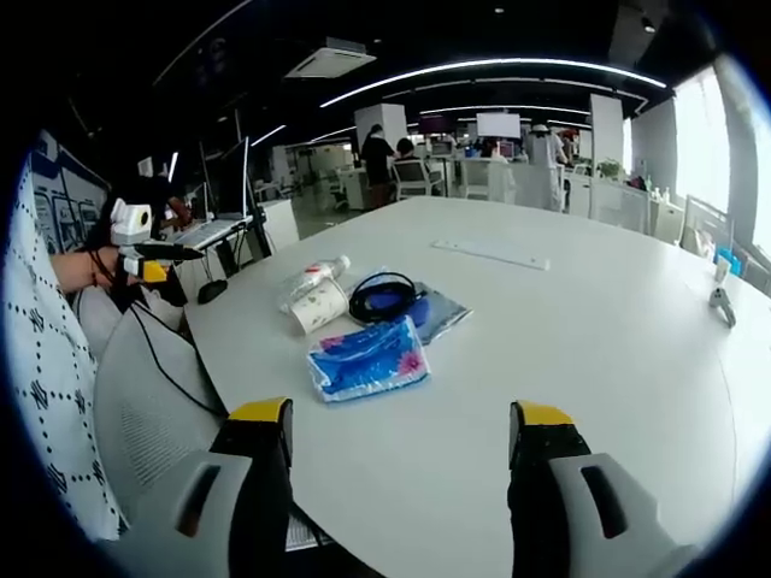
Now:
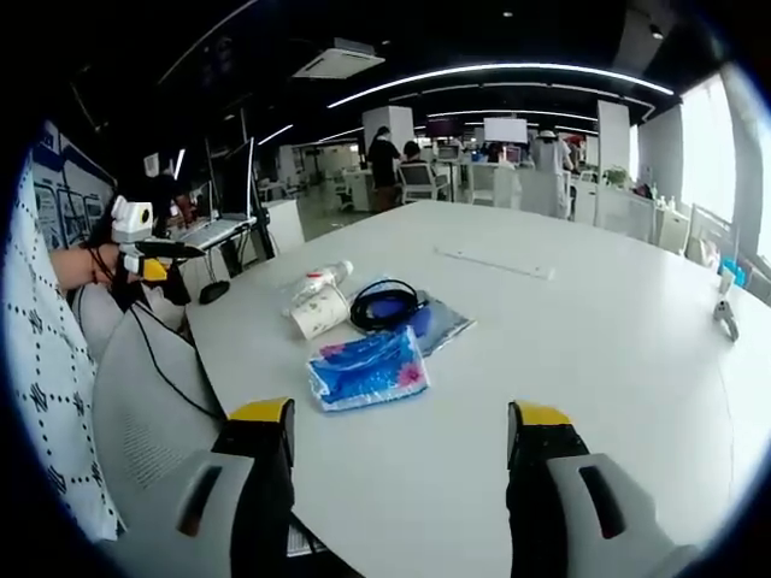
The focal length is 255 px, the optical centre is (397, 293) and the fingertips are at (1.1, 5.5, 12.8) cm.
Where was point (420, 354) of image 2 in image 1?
[419, 342]
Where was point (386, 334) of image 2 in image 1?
[384, 325]
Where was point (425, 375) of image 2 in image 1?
[425, 362]
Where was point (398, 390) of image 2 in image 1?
[398, 379]
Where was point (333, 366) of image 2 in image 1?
[333, 357]
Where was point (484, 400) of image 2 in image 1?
[485, 387]
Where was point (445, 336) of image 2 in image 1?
[443, 325]
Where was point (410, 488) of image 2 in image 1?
[413, 476]
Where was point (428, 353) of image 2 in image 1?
[427, 341]
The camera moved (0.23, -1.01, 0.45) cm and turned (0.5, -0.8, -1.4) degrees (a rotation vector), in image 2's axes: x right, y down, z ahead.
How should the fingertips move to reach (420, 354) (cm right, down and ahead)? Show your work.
In image 1: (419, 342)
Lens distortion: small
With the camera's turn undone = (419, 342) rotated by (-0.5, 0.8, 1.4) degrees = (421, 345)
Parallax in y = 345 − 354 = -9 px, too small to triangulate
Depth ≈ 29.6 cm
Right of the camera = (x − centre x) × depth ÷ focal length = (420 − 397) × 29.6 ÷ 255 = 2.7 cm
Down from the camera = (y − centre y) × depth ÷ focal length = (354 − 293) × 29.6 ÷ 255 = 7.1 cm
From the fingertips = (right, down, depth) − fingertips = (2.7, 7.1, 29.6) − (1.1, 5.5, 12.8) = (1.6, 1.6, 16.8) cm
Would closing now pinch that exact spot? no
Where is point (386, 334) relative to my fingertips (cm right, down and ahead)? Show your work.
In image 1: (384, 325)
Lens distortion: small
With the camera's turn undone = (384, 325) rotated by (-0.5, 0.8, 1.4) degrees = (387, 327)
Parallax in y = 327 − 334 = -7 px, too small to triangulate
Depth ≈ 36.7 cm
Right of the camera = (x − centre x) × depth ÷ focal length = (386 − 397) × 36.7 ÷ 255 = -1.6 cm
Down from the camera = (y − centre y) × depth ÷ focal length = (334 − 293) × 36.7 ÷ 255 = 5.9 cm
From the fingertips = (right, down, depth) − fingertips = (-1.6, 5.9, 36.7) − (1.1, 5.5, 12.8) = (-2.7, 0.4, 23.9) cm
Would closing now pinch that exact spot? no
